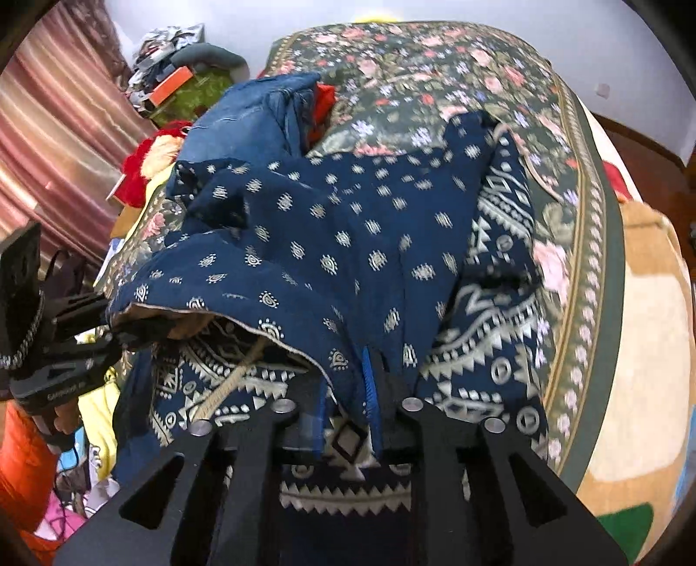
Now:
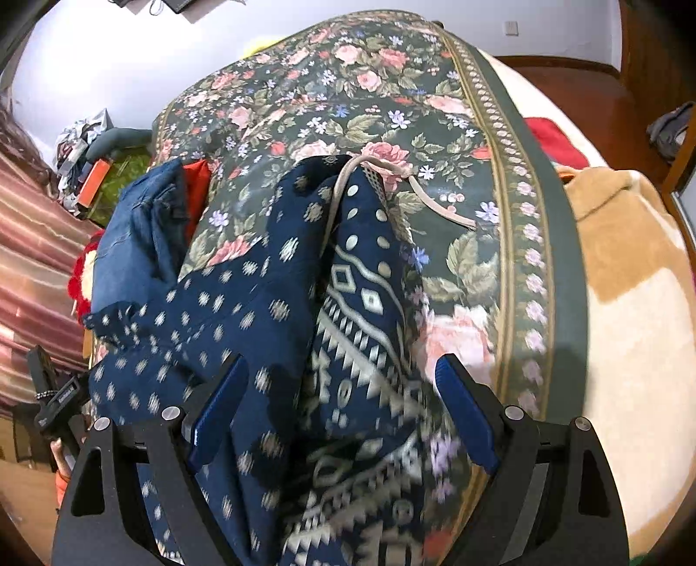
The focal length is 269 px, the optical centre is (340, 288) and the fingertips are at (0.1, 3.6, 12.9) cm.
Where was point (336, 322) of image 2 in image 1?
[495, 203]
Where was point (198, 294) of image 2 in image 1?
[350, 165]
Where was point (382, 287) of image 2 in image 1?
[528, 195]
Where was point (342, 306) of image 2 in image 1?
[500, 196]
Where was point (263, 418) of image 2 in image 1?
[443, 244]
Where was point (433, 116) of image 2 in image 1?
[543, 128]
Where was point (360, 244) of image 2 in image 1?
[513, 170]
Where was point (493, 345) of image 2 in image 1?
[568, 272]
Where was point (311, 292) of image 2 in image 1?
[478, 183]
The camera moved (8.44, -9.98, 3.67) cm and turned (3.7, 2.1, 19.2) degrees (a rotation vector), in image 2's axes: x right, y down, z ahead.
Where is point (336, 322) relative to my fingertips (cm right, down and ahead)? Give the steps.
In image 1: (495, 203)
Lens distortion: too large to triangulate
Estimated depth ≈ 13.5 cm
Right of the camera = (x - centre x) · depth / focal length = (336 - 340) · 13.5 / 269 = -0.2 cm
Down from the camera = (y - centre y) · depth / focal length = (322 - 288) · 13.5 / 269 = 1.7 cm
Offset = (right, down, depth) - fingertips = (-0.2, 1.7, 13.5) - (0.1, 3.6, 12.9) = (-0.3, -1.9, 0.6) cm
Is that point where the fingertips would close? maybe
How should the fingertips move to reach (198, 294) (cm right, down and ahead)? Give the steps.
In image 1: (350, 165)
Lens distortion: too large to triangulate
Estimated depth ≈ 20.1 cm
Right of the camera ≈ -11.8 cm
Down from the camera ≈ 0.5 cm
Offset = (right, down, depth) - fingertips = (-11.8, 0.5, 20.1) - (0.1, 3.6, 12.9) = (-11.9, -3.1, 7.2) cm
Is that point where the fingertips would close? no
